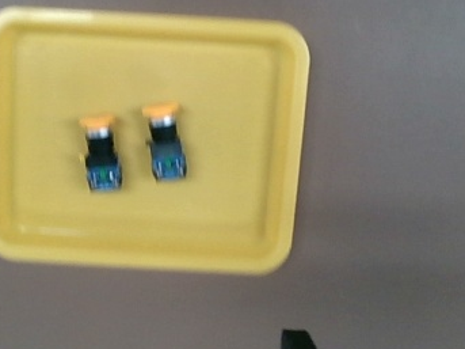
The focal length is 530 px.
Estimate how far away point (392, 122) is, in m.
0.565
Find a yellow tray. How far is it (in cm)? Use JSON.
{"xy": [60, 67], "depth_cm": 56.1}
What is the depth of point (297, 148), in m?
0.548
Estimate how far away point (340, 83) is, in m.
0.559
